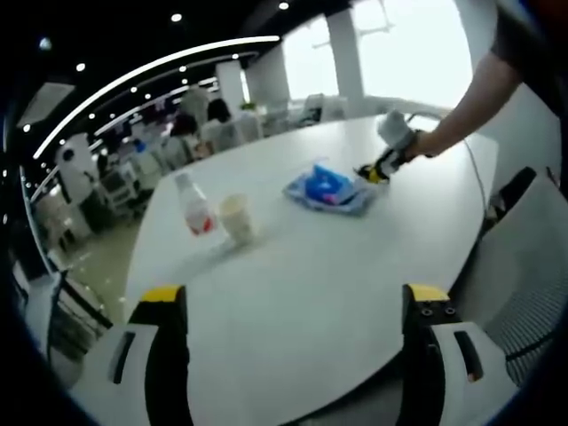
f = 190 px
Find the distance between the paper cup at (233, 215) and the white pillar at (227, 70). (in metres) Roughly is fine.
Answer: 5.9
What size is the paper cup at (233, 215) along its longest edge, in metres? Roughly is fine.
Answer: 0.1
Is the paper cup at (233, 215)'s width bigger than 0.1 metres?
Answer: No
